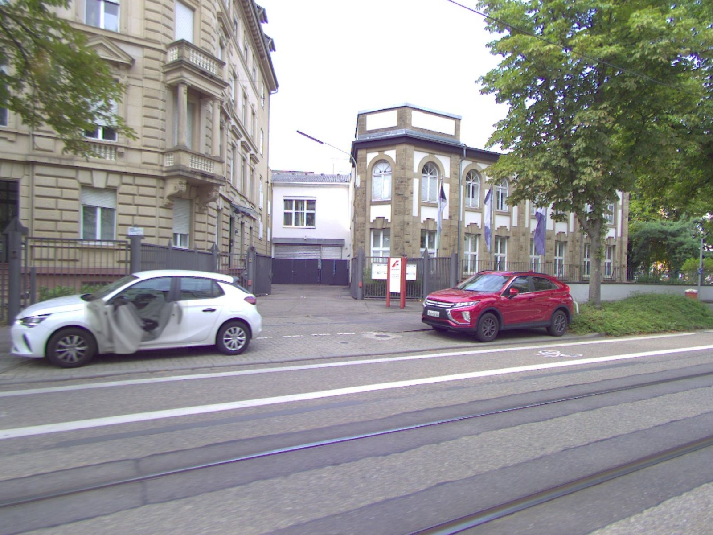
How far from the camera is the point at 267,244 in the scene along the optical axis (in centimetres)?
3888

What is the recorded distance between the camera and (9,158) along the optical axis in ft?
46.5

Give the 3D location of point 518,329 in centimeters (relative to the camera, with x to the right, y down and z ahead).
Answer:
(435, 161, 1206)

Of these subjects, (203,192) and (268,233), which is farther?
(268,233)

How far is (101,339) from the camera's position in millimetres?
6714

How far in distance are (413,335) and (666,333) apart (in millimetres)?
7288

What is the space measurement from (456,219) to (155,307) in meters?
19.8

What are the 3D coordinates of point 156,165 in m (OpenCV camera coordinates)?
(-7.66, -3.76, 16.44)

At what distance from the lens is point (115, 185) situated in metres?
15.7

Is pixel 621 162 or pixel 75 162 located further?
pixel 75 162

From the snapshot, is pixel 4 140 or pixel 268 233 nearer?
pixel 4 140

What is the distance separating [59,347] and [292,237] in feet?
108

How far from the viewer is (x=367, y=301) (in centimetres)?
1650

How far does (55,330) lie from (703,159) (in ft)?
82.2

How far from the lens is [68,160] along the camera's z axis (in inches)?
584

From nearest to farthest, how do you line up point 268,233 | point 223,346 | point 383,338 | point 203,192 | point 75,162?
point 223,346 → point 383,338 → point 75,162 → point 203,192 → point 268,233

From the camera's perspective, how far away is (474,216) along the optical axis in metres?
25.5

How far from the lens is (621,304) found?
1453 cm

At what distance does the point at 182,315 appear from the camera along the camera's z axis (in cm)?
736

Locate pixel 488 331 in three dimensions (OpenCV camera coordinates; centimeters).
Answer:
(315, 147, 1068)

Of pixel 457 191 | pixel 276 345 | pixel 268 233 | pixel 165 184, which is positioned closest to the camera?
pixel 276 345

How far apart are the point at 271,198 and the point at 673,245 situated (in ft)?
107

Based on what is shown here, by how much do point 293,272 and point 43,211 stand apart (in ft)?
72.9
